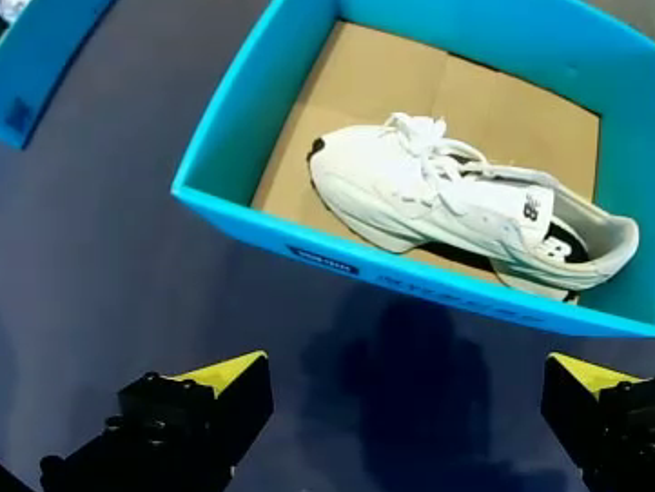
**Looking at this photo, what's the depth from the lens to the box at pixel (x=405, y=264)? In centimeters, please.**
22.2 cm

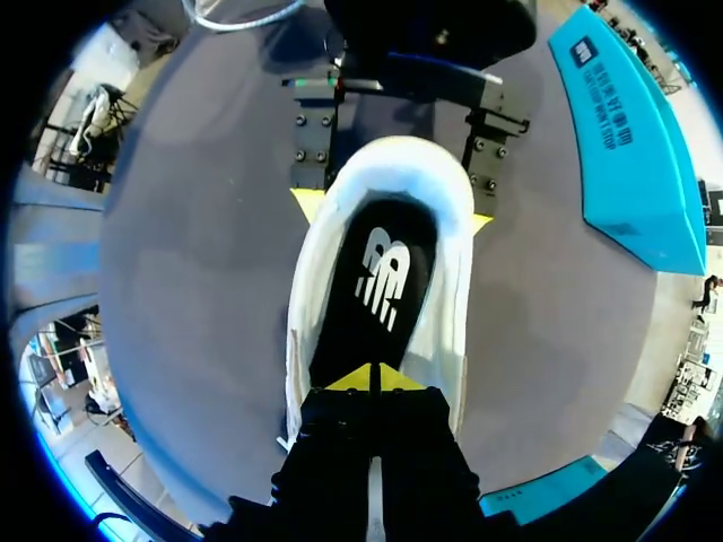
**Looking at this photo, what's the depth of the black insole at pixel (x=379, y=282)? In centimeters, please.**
14.4 cm

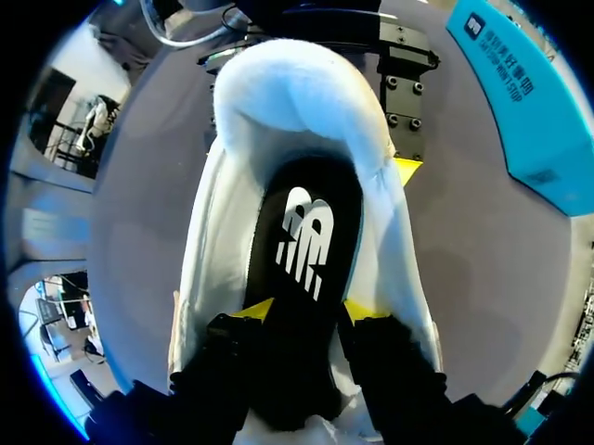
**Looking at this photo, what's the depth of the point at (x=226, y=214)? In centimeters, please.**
7.9 cm

